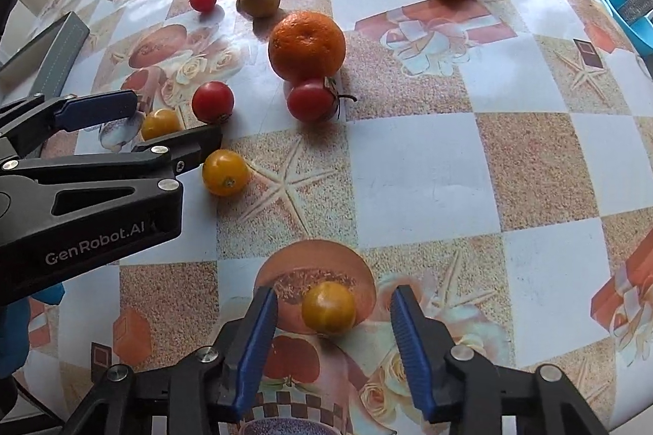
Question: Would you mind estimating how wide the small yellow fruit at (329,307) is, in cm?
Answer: 2.1 cm

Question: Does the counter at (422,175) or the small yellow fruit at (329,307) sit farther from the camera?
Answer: The counter

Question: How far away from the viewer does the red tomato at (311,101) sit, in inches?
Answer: 5.3 in

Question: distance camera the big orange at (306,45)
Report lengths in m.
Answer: 0.128 m

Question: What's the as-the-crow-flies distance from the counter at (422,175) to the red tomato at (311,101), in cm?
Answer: 6.0 cm

